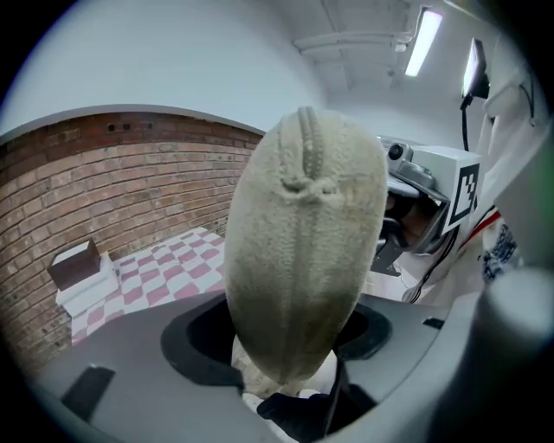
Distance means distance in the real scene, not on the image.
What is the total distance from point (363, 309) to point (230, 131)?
111.3cm

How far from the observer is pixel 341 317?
0.061 metres

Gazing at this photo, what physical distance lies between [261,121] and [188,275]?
112.4 centimetres

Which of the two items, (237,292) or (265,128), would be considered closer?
(237,292)

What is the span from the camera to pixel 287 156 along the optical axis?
0.177 ft

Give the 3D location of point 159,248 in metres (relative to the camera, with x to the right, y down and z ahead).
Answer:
(-0.614, 0.126, 0.544)

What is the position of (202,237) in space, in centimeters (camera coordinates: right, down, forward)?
(-42.1, 7.3, 68.6)

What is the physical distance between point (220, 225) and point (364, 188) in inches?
40.57

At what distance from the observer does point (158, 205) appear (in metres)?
0.557

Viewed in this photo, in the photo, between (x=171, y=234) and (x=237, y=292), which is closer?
(x=237, y=292)

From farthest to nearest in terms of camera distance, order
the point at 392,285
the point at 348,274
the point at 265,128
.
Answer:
the point at 392,285
the point at 265,128
the point at 348,274

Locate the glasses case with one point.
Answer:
(303, 259)

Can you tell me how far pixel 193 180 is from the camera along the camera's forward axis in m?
0.698

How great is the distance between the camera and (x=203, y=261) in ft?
1.677

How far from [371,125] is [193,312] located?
133.82 inches

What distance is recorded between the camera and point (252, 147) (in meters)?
1.031

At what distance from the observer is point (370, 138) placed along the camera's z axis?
47 millimetres

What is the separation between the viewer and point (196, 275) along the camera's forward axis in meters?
0.436
